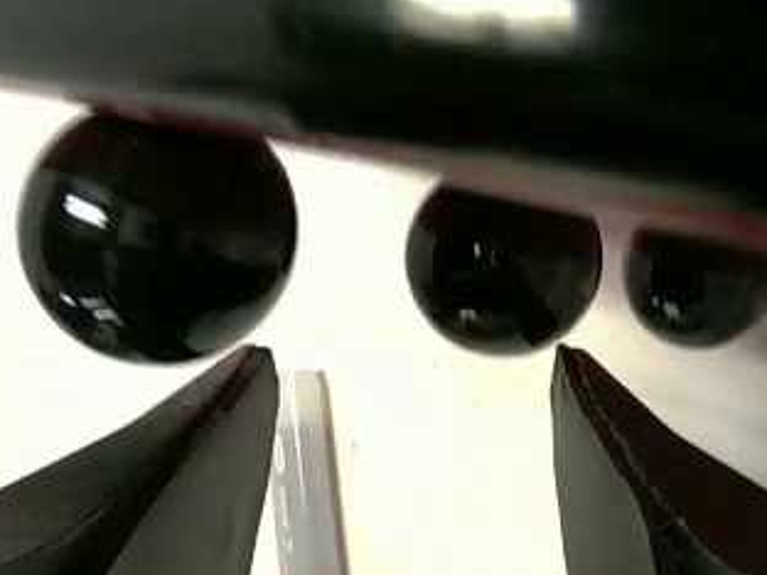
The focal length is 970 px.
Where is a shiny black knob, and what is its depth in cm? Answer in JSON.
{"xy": [161, 227], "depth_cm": 9.9}
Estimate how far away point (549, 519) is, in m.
0.26
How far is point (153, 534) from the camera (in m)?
0.09
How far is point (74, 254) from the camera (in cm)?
10.0
